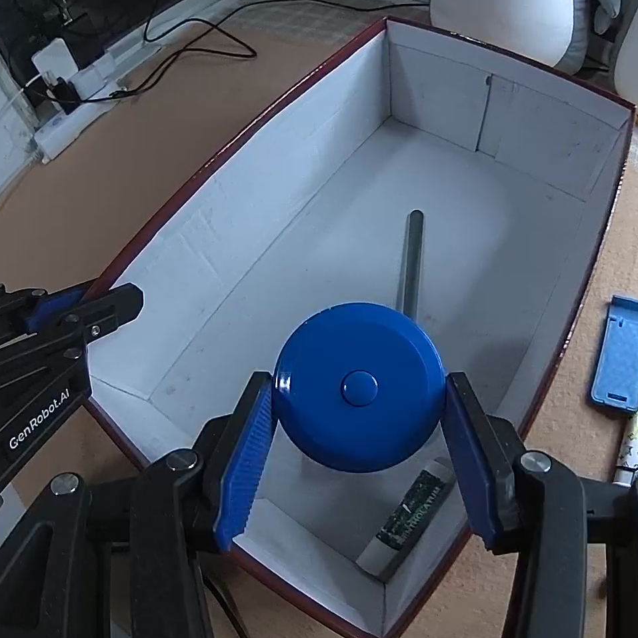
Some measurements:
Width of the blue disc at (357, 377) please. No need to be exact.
It's about 5 cm across.
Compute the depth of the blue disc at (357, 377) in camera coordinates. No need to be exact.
About 11 cm.
